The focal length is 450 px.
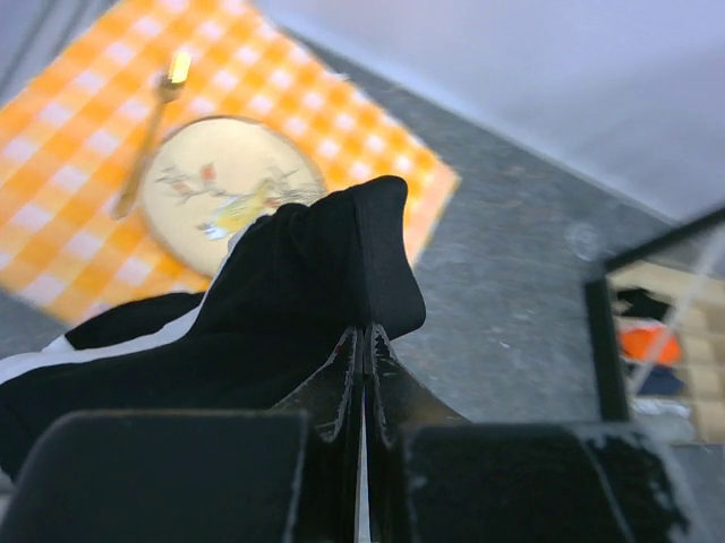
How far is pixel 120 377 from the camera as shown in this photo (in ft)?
0.689

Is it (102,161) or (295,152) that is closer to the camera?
(102,161)

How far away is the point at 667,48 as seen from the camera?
1.912 ft

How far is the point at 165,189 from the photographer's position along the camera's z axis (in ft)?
1.519

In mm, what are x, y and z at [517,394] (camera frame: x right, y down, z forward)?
(203, 165, 604)

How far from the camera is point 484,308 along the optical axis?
2.037 feet

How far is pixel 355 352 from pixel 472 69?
0.655 m

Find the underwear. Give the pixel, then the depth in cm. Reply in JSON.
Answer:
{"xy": [296, 306], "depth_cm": 19.3}

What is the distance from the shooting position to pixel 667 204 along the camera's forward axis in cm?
88.6

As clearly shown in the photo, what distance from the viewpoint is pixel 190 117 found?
1.671 ft

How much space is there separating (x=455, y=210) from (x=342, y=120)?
0.206 meters

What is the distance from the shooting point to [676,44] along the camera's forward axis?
0.576m

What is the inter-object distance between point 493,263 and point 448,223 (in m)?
0.091

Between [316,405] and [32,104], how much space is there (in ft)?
1.734

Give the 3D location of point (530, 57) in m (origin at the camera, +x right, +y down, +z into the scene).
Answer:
(0.230, -0.307, 0.624)

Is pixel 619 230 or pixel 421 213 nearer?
pixel 421 213

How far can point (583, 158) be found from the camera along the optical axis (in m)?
0.800

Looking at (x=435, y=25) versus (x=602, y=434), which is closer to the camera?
(x=602, y=434)
